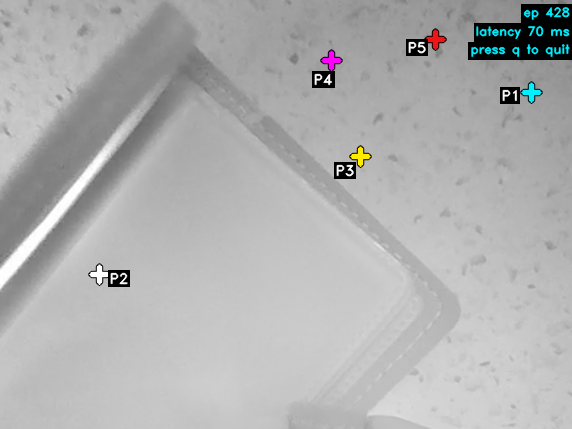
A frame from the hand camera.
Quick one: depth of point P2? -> approximately 11.2 centimeters
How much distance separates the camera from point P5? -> approximately 12.0 centimeters
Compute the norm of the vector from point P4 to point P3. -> approximately 2.1 centimeters
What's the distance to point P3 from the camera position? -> approximately 12.3 centimeters
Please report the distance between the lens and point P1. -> approximately 11.9 centimeters
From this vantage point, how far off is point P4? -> approximately 12.2 centimeters
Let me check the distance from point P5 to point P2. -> approximately 8.4 centimeters
